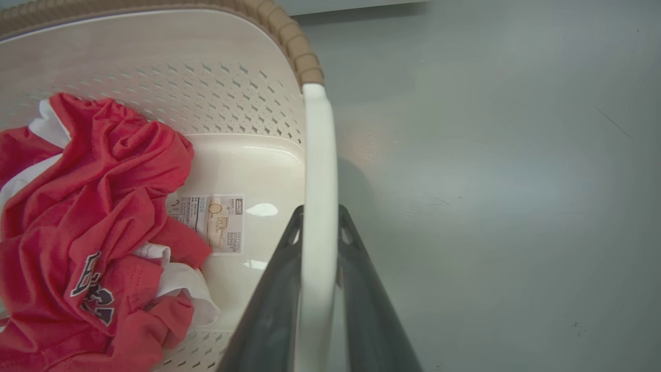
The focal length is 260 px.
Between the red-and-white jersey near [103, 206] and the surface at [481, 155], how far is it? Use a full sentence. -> The real-world distance between the surface at [481, 155] and the red-and-white jersey near [103, 206] is approximately 30.3 centimeters.
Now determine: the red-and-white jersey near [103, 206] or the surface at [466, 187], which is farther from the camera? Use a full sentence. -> Depth comparison of the red-and-white jersey near [103, 206] and the surface at [466, 187]: the farther is the surface at [466, 187].
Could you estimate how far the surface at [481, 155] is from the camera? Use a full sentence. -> The range from the camera to the surface at [481, 155] is 23.5 centimeters.
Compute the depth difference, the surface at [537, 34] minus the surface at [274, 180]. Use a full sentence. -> Compared with the surface at [274, 180], the surface at [537, 34] is farther from the lens by 7.0 centimeters.
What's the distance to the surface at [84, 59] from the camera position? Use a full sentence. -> From where the picture was taken, the surface at [84, 59] is about 16.8 centimeters away.
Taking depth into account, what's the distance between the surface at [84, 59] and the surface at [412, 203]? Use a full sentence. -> Taking depth into account, the surface at [84, 59] and the surface at [412, 203] are 27.5 centimeters apart.
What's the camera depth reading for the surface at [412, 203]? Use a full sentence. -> The surface at [412, 203] has a depth from the camera of 24.3 centimeters.
